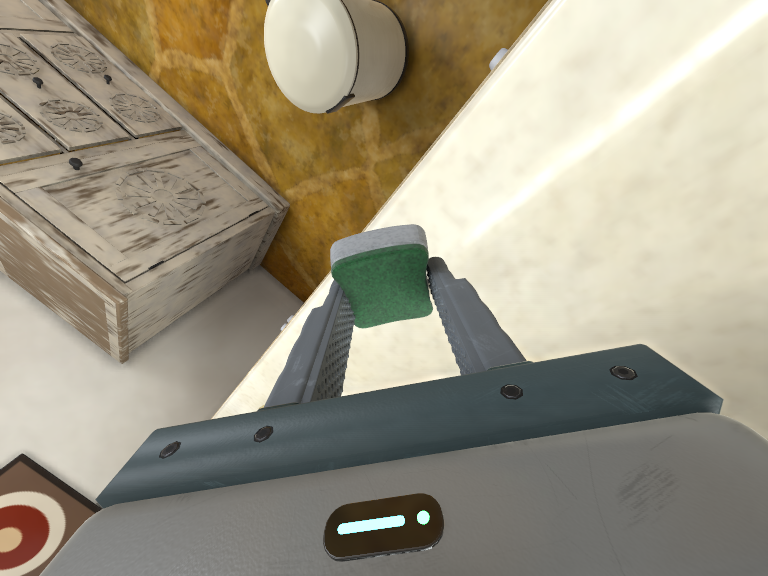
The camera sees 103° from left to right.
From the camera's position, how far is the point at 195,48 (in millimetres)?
1204

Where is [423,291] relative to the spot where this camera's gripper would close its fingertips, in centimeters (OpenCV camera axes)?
(2.0, 0.5, -2.2)

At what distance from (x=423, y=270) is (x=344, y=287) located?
0.047 meters

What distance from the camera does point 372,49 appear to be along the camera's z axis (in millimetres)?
743

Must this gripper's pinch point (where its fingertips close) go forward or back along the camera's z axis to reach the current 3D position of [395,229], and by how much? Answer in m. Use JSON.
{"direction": "back", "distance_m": 0.024}

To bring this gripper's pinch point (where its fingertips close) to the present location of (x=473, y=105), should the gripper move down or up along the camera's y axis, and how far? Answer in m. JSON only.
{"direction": "up", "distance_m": 0.121}

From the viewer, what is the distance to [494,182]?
228mm

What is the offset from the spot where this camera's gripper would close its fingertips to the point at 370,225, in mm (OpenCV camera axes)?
(-17, -58, 90)

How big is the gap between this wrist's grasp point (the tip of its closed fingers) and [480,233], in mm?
99

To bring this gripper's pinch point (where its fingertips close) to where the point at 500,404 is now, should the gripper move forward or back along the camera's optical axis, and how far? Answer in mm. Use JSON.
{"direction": "back", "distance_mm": 142}

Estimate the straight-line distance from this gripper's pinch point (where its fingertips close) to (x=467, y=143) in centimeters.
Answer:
11.6

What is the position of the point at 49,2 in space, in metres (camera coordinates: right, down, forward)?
(-1.378, -1.176, 1.260)

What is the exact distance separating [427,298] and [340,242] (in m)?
0.064

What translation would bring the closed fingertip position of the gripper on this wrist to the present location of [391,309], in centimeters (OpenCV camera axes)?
(0.1, 1.7, -1.2)

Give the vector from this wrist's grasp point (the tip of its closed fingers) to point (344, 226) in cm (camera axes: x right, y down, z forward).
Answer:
(-18.5, -27.9, 119.5)

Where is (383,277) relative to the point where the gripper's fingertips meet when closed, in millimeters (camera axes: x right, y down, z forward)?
(-4, -3, -30)

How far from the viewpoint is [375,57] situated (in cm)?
76.5

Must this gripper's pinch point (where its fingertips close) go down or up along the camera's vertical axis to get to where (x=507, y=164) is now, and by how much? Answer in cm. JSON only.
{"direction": "up", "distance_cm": 8.5}

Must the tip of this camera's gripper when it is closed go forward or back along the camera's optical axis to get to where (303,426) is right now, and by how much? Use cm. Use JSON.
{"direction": "back", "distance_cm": 13.6}

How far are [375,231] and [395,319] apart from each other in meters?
0.059
